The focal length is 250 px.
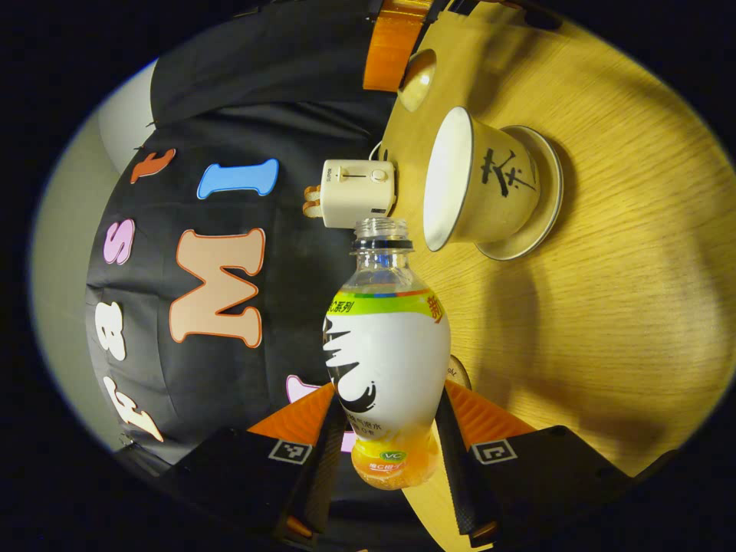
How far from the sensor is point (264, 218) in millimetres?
633

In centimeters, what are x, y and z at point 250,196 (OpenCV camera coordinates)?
(-35.8, -27.0, 64.3)

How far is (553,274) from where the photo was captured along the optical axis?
0.109 m

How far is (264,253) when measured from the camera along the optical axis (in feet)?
1.996

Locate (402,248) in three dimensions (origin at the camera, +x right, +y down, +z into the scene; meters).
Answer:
(0.015, -0.014, 0.104)

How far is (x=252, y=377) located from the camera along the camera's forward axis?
54.5 cm

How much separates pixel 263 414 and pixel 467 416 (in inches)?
26.33

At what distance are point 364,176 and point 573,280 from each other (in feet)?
1.354

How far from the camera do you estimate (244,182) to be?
0.645 m

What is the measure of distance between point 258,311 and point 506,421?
23.78 inches

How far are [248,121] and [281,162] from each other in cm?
29.1

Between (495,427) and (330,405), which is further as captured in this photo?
(330,405)

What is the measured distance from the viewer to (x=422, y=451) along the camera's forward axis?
0.101 metres

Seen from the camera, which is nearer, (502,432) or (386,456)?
(502,432)

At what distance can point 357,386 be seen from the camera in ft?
0.305

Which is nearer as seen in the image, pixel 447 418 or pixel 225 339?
pixel 447 418

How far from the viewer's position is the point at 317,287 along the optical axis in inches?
24.28
